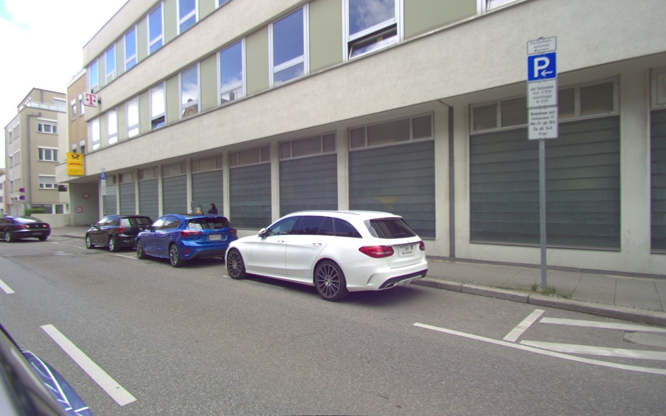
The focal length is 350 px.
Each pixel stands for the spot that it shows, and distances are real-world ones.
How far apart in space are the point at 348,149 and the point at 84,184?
107 feet

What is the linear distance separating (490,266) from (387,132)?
5801 mm

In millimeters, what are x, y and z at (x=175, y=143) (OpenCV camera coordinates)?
(-7397, -2996, 16793)

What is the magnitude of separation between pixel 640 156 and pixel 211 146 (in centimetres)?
1368

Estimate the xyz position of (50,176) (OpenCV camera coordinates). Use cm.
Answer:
(-2830, -300, 3525)

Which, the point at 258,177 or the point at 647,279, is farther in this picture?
the point at 258,177

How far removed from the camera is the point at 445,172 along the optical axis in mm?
9063

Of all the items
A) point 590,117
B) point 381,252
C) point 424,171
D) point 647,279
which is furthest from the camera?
point 424,171

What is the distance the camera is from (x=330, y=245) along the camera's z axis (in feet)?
18.4

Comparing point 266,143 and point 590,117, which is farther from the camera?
point 266,143

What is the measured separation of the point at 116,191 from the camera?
2451cm

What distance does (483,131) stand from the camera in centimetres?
847

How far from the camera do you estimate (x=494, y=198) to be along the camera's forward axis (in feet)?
27.7

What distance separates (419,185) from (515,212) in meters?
2.49

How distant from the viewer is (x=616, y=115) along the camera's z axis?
687cm

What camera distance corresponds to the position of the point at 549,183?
7.60 meters

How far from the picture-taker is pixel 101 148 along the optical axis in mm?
24285

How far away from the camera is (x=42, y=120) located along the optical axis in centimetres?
3484

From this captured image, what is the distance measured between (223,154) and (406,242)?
1225 cm

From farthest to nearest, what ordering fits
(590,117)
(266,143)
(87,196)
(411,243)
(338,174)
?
(87,196)
(266,143)
(338,174)
(590,117)
(411,243)

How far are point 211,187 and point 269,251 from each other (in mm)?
11065

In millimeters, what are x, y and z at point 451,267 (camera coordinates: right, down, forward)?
(2821, 1338, 7897)

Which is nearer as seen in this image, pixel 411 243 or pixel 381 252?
pixel 381 252
